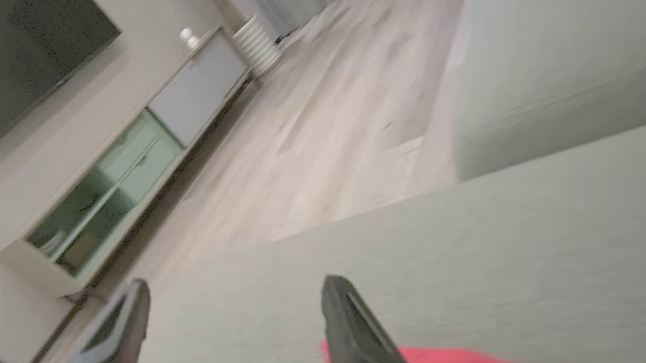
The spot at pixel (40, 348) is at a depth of 1.80m.
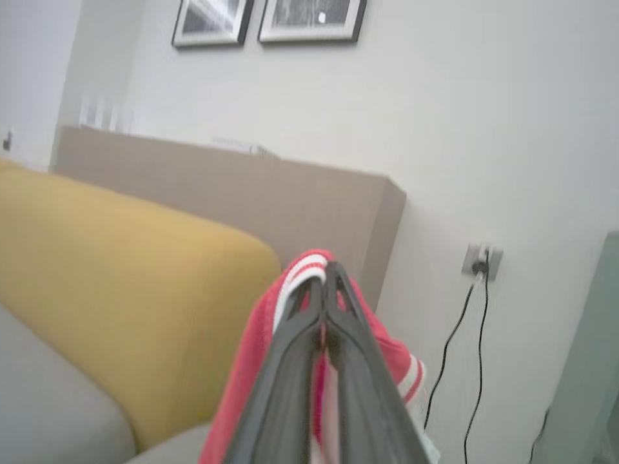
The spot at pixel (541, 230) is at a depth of 0.99m.
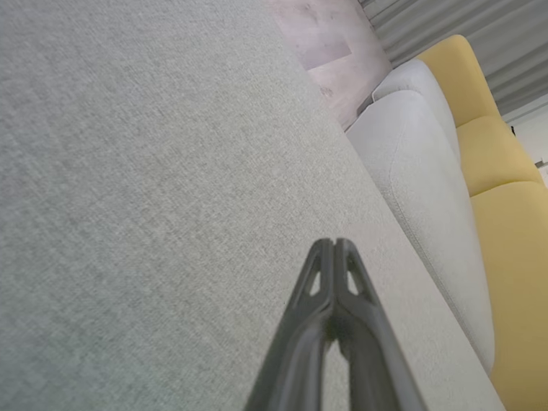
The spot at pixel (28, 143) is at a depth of 0.16m.
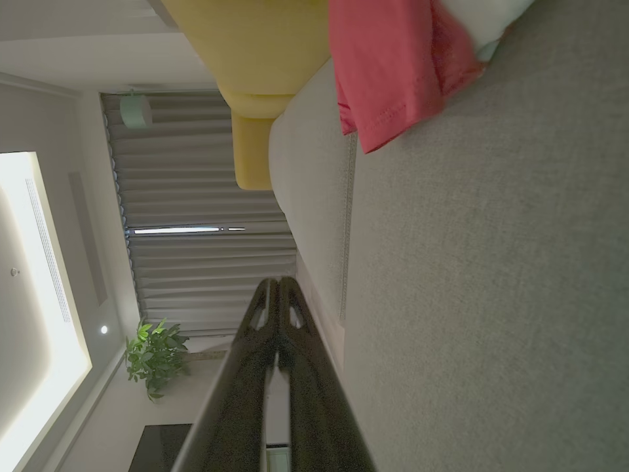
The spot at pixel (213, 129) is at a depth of 3.44m.
